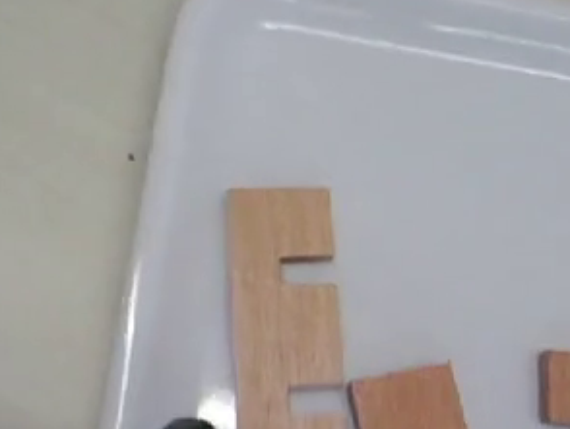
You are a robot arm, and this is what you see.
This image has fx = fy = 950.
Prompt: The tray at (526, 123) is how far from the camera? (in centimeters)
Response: Approximately 26.5 cm

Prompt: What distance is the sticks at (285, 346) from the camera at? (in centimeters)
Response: Approximately 23.4 cm

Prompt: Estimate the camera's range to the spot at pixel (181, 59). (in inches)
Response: Approximately 10.0 in

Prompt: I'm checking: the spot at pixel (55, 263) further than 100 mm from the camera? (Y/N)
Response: Y

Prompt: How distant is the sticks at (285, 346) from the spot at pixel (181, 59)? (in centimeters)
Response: Approximately 8.0 cm

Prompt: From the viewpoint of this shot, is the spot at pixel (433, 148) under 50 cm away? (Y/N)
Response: Y

